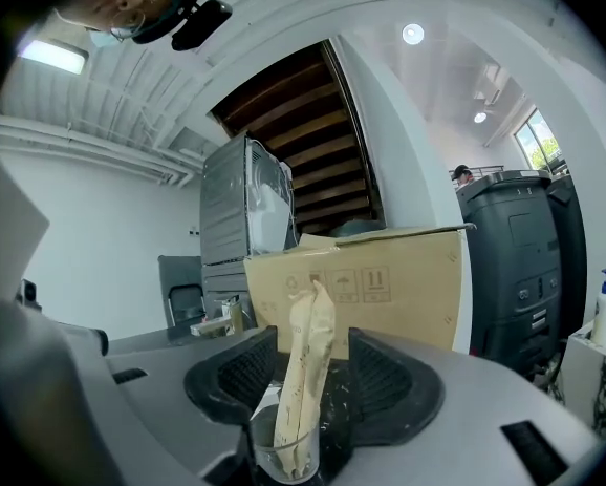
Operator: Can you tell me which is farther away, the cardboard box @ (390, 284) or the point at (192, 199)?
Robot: the point at (192, 199)
